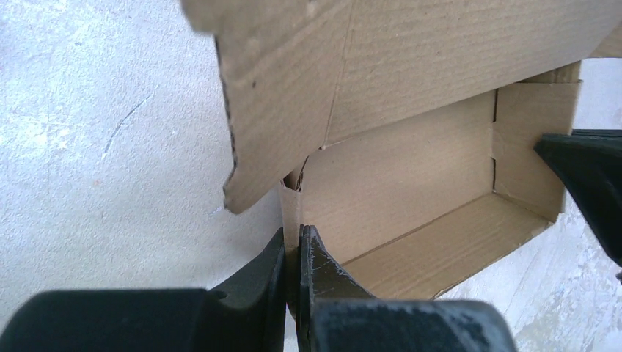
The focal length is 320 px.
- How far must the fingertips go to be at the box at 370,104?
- 68 millimeters.
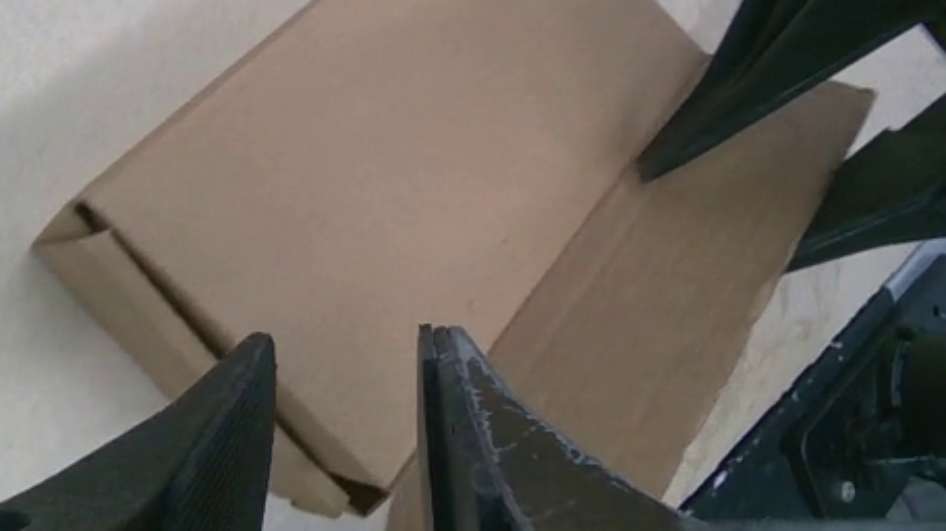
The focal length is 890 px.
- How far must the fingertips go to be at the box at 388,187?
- 75 millimeters.
